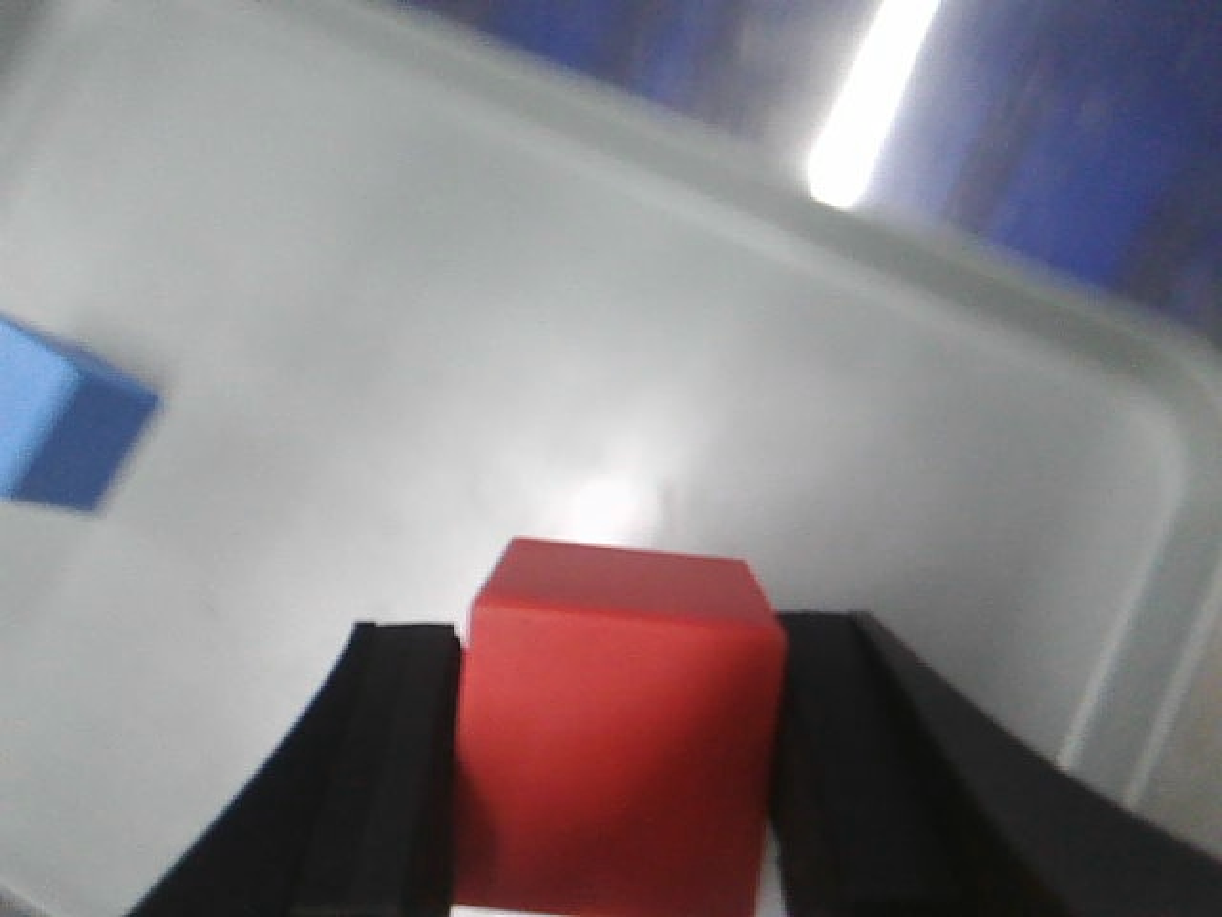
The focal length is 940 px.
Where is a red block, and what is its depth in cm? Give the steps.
Location: (621, 692)
Edge pixels: (460, 718), (771, 749)
Size in pixels = √((771 - 460)² + (749 - 718)²) = 313 px
Physical size ≈ 3.1 cm
Distance from the camera = focal length · physical size / size in pixels = 940 · 3.1 / 313 = 9.3 cm
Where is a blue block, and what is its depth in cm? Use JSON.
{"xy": [73, 415], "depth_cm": 21.9}
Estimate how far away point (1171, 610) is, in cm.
20.5
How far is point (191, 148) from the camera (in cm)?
26.6
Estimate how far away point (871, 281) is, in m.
0.228
